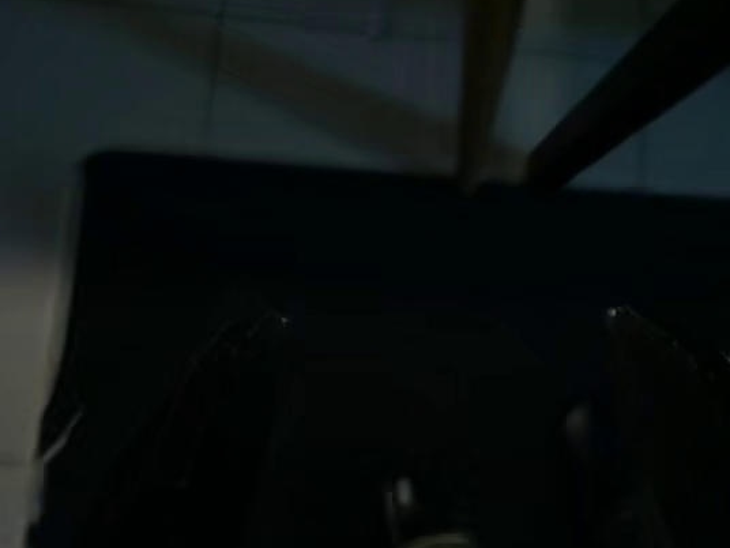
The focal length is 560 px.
> What's the z-distance of pixel (57, 243) from the camera? In inches, please.
Looks like 28.0 inches.
> In this picture, how far from the camera is pixel (72, 327)? In inches, please.
The depth is 27.6 inches.
> If I'm looking through this camera, how far away is pixel (572, 113)? In inches, please.
Depth: 21.7 inches.
> In this image, is pixel (59, 172) over 40 inches away from the camera?
no
> Depth to pixel (424, 179), please. In inches, please.
Approximately 28.1 inches.
> How far into the scene is pixel (262, 21), counting from the camera? In inches, please.
Approximately 29.4 inches.
> Checking: how far is pixel (209, 134) from my camera right now? In inches, please.
I'd estimate 28.6 inches.
